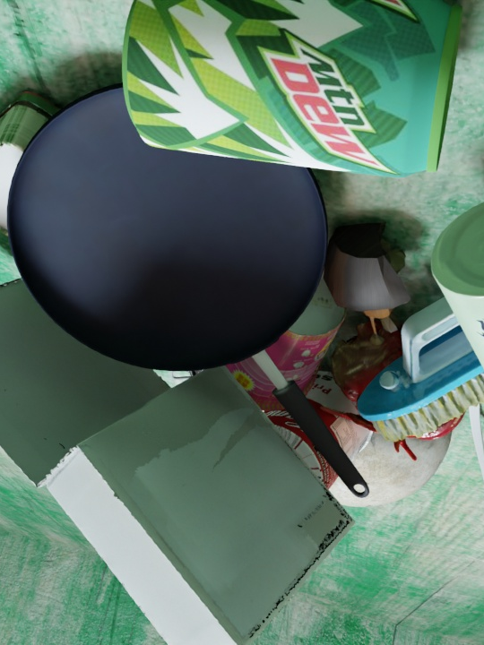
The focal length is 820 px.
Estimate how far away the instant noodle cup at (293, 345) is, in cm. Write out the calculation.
Edges: (249, 395), (344, 309)
Real span ≈ 9.9 cm
Span in pixels = √((344 − 249)² + (395 − 309)²) = 128 px
Distance from the camera = focal length × real span / span in pixels = 820 × 9.9 / 128 = 63.4 cm
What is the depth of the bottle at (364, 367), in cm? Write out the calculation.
Edges: (331, 353), (458, 425)
Real span ≈ 12.0 cm
Span in pixels = √((458 − 331)² + (425 − 353)²) = 146 px
Distance from the camera = focal length × real span / span in pixels = 820 × 12.0 / 146 = 67.4 cm
